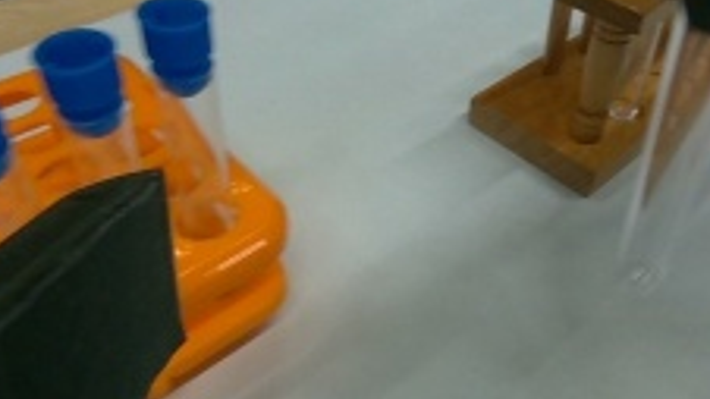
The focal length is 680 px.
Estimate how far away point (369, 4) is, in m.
0.392
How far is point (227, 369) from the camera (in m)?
0.217
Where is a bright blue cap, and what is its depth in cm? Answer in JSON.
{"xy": [73, 54], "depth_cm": 14.3}
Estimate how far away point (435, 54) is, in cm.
35.7
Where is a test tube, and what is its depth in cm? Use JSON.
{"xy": [171, 14], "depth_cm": 15.3}
